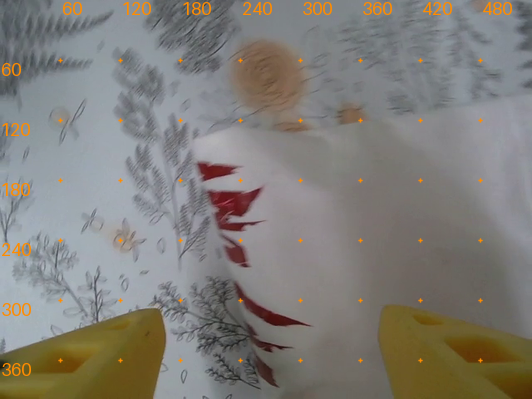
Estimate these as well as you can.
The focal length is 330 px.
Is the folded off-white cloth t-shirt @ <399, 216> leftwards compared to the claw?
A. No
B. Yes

A. No

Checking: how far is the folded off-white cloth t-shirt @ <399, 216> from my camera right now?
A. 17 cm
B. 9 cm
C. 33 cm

A. 17 cm

